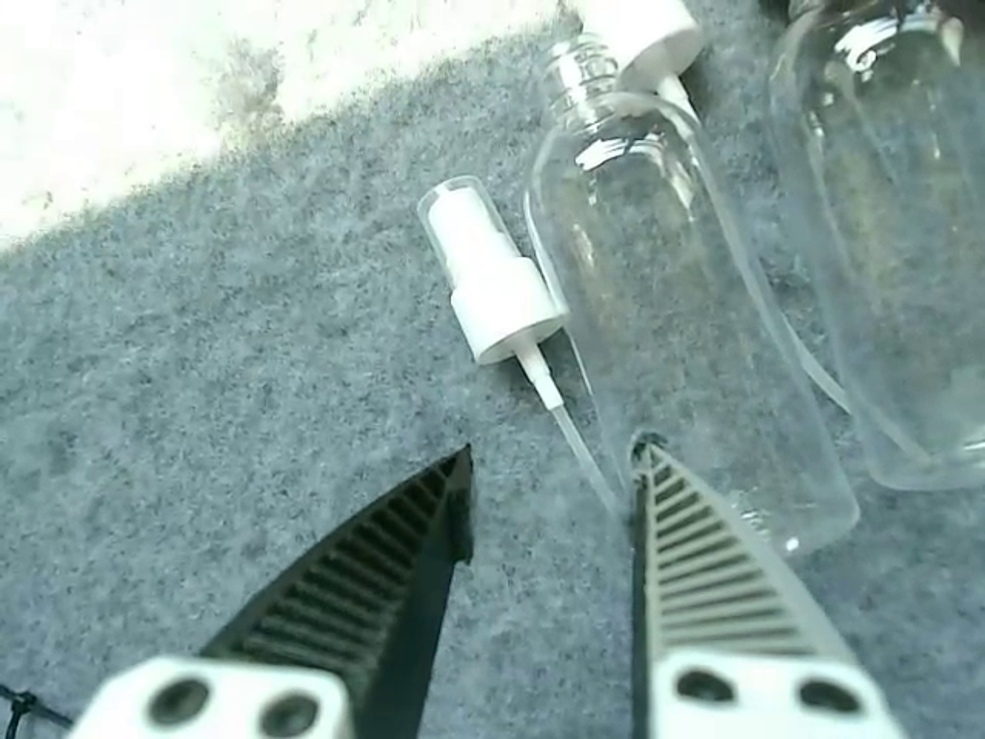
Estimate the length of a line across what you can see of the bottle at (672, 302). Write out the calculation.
True span: about 4.6 cm
Endpoints: (573, 342), (757, 268)
Span in the image = sqrt((757 - 573)^2 + (342 - 268)^2) = 198 px
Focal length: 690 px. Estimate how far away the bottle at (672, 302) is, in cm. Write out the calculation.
Distance from the camera = focal length * true span / span in the image = 690 * 4.6 / 198 = 16.0 cm
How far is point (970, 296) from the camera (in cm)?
15.0
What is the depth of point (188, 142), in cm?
19.6
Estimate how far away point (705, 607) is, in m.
0.088
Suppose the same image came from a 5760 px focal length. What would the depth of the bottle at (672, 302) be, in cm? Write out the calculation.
Distance from the camera = focal length * true span / span in the image = 5760 * 4.6 / 198 = 133.8 cm
